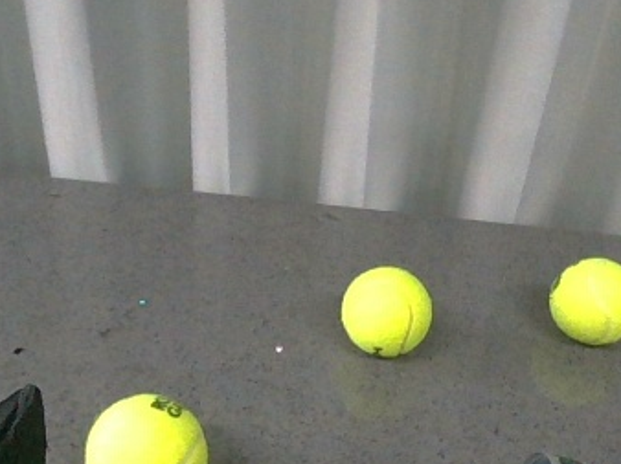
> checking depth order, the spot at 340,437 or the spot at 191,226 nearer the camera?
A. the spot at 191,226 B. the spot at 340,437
B. the spot at 340,437
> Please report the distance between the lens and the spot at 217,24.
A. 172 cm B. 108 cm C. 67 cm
C. 67 cm
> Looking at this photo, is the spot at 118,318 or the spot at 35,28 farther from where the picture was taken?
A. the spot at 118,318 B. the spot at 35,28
B. the spot at 35,28
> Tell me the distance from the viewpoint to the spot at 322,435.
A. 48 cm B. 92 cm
A. 48 cm
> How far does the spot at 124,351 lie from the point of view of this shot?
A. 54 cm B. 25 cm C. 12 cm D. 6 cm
A. 54 cm
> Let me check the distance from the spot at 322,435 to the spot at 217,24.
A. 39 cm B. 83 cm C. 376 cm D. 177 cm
A. 39 cm
